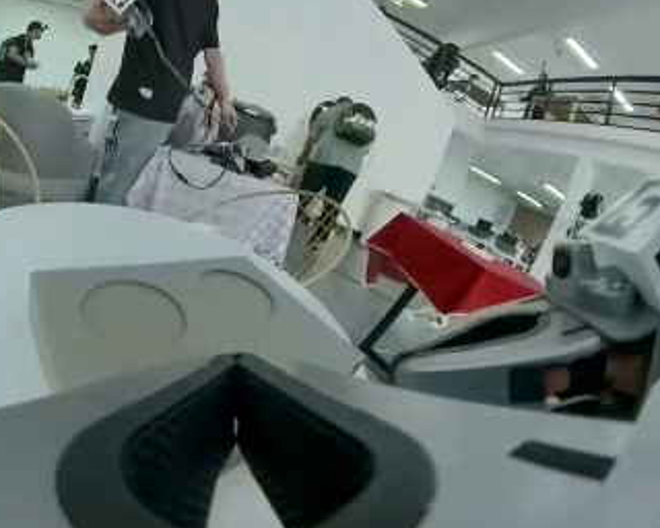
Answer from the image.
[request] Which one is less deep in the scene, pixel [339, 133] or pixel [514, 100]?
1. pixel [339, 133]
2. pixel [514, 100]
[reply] 1.
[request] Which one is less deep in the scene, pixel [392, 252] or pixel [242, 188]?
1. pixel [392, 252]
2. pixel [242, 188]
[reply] 2.
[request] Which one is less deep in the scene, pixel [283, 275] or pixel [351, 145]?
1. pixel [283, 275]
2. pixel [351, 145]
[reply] 1.
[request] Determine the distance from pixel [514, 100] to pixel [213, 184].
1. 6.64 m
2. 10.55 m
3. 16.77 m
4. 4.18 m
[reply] 1.
